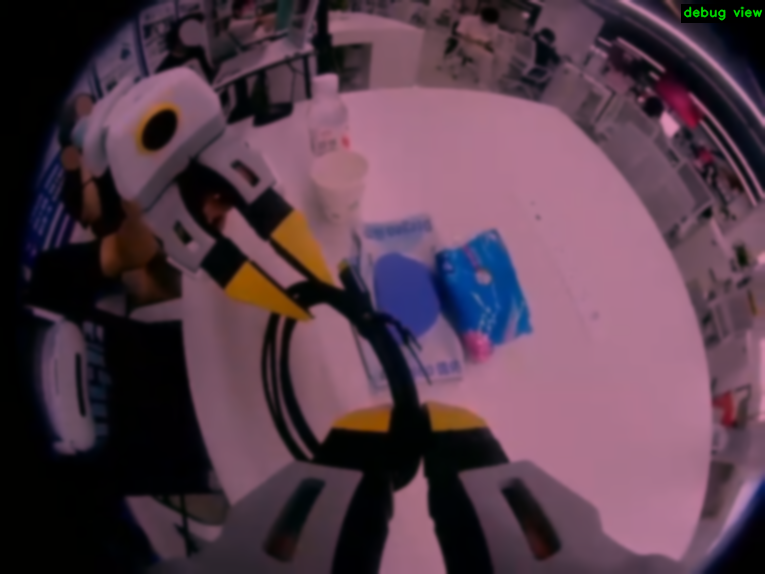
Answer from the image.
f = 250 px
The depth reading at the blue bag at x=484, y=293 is 26.2 centimetres.
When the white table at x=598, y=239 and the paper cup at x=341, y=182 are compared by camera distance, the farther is the white table.
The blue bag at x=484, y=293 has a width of 8.9 centimetres.
